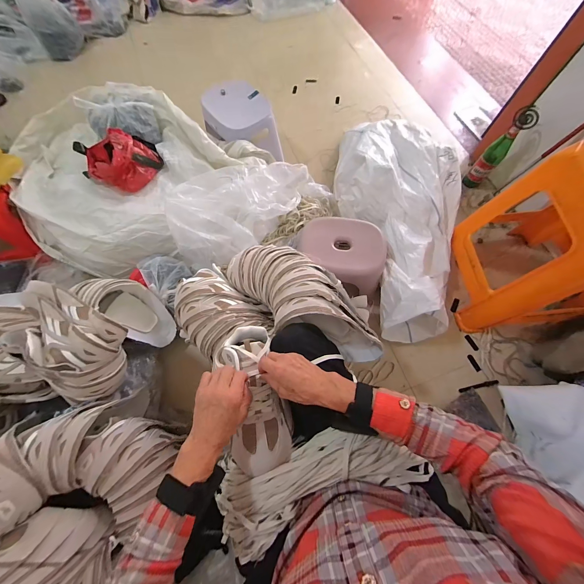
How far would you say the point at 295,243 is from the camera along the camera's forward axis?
907 millimetres

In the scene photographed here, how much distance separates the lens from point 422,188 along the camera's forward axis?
861 mm

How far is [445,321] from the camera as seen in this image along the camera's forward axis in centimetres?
80.5

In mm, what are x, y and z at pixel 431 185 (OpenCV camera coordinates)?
(478, -364, 854)

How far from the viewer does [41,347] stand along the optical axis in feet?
1.856

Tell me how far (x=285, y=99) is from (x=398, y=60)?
777mm

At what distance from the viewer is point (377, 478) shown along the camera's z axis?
14.59 inches

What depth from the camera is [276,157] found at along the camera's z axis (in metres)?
1.077

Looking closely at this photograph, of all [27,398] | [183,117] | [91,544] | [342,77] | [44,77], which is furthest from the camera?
[44,77]

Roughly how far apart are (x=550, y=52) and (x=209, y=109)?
1.170 meters

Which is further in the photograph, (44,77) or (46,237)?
(44,77)

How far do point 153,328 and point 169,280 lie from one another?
0.546ft

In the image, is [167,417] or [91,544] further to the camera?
[167,417]

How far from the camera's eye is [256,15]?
5.269 ft

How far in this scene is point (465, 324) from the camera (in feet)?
2.896

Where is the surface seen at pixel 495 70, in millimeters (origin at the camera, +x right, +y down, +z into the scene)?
(1185, -1295, 1460)

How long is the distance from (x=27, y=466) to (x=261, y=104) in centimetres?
124.3

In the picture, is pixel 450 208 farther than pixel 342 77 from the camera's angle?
No

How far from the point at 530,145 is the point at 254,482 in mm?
1361

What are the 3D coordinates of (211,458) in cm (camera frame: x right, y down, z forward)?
(-11.0, 22.8, 34.4)

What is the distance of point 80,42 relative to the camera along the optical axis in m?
1.554

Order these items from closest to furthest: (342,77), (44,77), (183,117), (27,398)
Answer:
1. (27,398)
2. (183,117)
3. (342,77)
4. (44,77)

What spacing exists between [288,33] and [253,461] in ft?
7.354
